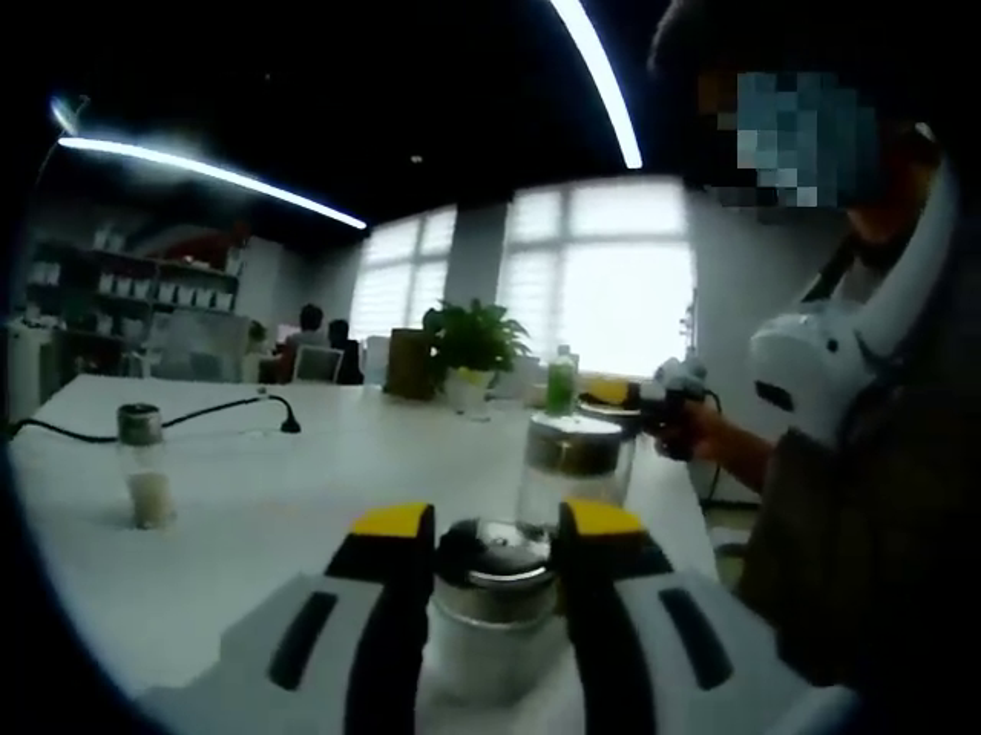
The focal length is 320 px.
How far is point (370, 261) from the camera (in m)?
3.98
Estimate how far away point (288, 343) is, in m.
2.27
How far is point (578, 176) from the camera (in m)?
2.64
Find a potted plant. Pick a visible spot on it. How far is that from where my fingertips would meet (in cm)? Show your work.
Where the fingertips would meet: pixel (492, 486), depth ≈ 12.4 cm
Potted plant: pixel (475, 340), depth ≈ 104.5 cm
Forward = object depth − fingertip depth = 104.5 − 12.4 = 92.1 cm
Right of the fingertips ≈ -7.1 cm
Down from the fingertips ≈ -12.5 cm
Total distance = √(forward² + right² + down²) = √(92.1² + (-7.1)² + (-12.5)²) = 93.2 cm
